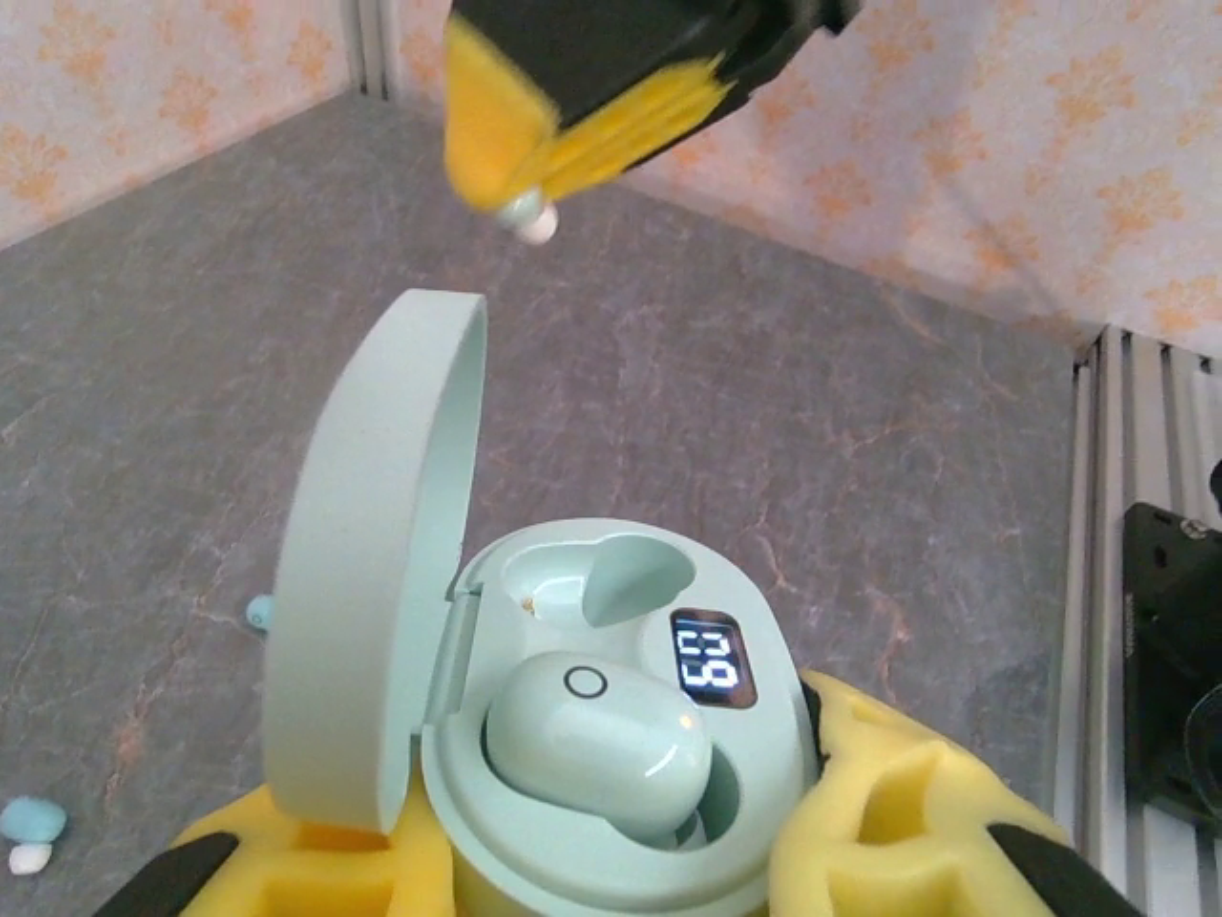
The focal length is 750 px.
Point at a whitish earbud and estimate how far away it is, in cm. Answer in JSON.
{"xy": [592, 736], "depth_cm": 6.5}
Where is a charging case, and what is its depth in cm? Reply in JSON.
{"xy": [396, 644], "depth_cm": 5.5}
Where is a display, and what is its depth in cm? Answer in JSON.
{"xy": [711, 654], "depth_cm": 8.3}
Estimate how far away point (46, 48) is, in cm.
50.4
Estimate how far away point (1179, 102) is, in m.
0.509
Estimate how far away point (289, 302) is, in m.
0.508
